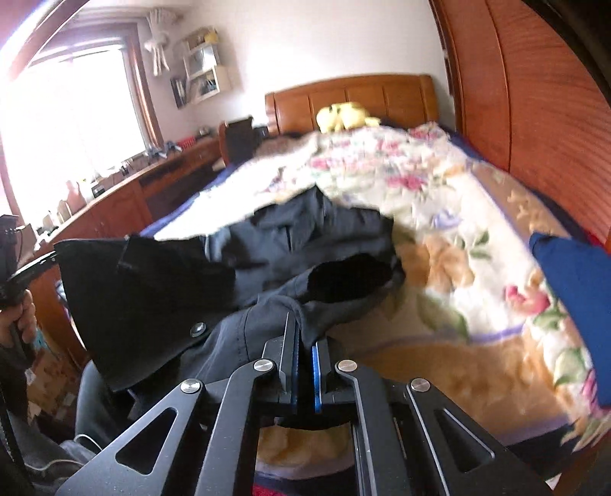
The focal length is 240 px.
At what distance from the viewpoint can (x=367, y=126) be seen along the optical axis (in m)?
1.353

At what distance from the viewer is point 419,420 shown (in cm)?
5.2

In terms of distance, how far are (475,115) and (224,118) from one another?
6.845 feet

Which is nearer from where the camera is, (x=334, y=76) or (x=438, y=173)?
(x=438, y=173)

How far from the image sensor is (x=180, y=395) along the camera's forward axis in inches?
2.37

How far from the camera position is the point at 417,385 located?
0.067m

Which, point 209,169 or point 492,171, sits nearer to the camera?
point 492,171

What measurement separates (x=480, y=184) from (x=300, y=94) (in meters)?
1.617

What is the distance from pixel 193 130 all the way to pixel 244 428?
2.660 meters

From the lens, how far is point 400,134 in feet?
3.932

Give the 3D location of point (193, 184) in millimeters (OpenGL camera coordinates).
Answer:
(-888, 600, -1663)

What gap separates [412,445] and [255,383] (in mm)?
56

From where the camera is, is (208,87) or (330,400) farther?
(208,87)

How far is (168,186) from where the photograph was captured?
146.1cm

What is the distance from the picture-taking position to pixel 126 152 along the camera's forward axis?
4.660ft

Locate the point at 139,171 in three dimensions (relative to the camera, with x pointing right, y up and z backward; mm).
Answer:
(-1228, 655, -1339)

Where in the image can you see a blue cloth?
(573, 290)

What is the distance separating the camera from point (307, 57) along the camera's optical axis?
4.577ft
